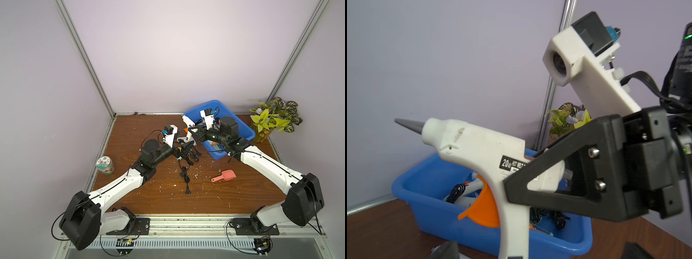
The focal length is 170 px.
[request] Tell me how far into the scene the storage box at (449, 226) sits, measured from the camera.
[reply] Around 34.9 centimetres.
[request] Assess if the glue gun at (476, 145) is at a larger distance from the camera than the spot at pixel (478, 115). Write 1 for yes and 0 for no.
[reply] 0
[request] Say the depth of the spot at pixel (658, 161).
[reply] I'd say 9.0 centimetres.
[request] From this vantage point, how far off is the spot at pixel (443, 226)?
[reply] It's roughly 35.4 centimetres from the lens.
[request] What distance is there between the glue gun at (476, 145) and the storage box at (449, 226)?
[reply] I'd say 30.3 centimetres.
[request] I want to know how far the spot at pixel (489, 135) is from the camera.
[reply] About 12.6 centimetres.
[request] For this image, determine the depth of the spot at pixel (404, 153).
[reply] It's about 47.0 centimetres away.
